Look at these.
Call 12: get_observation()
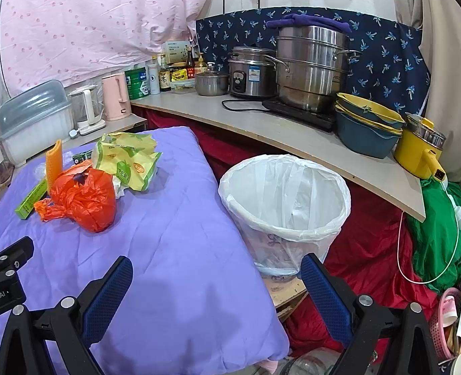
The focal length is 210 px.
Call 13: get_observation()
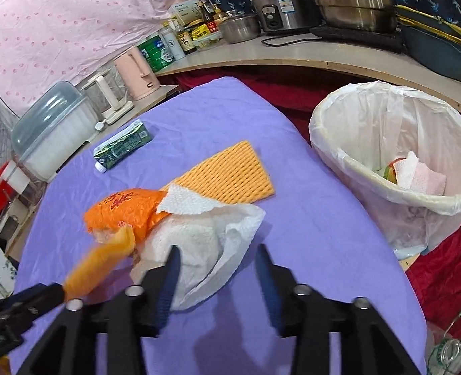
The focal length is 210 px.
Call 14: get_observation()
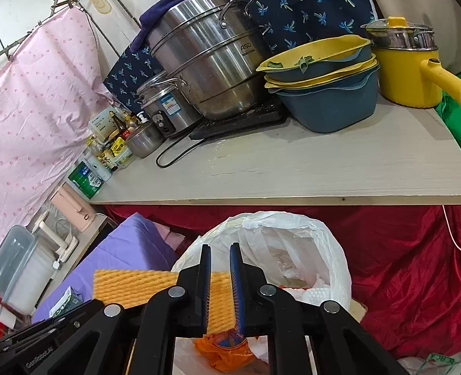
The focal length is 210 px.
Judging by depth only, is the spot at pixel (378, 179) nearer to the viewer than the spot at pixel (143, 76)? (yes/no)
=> yes
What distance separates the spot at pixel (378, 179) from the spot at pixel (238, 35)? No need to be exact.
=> approx. 0.40 meters
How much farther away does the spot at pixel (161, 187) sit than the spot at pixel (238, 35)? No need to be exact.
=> approx. 0.14 meters
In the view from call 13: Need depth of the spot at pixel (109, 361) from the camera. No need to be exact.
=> approx. 0.04 meters
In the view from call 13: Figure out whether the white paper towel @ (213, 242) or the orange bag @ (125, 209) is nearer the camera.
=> the white paper towel
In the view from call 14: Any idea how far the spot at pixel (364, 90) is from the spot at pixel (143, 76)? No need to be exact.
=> approx. 1.05 meters
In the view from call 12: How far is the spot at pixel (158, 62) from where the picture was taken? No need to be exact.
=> approx. 1.13 meters
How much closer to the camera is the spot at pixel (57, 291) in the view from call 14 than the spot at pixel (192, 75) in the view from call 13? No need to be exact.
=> 0.29 meters
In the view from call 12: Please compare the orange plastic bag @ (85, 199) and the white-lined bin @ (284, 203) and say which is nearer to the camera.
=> the orange plastic bag
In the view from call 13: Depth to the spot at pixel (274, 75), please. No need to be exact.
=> approx. 0.55 meters
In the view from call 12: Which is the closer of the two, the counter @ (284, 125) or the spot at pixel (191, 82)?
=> the counter @ (284, 125)
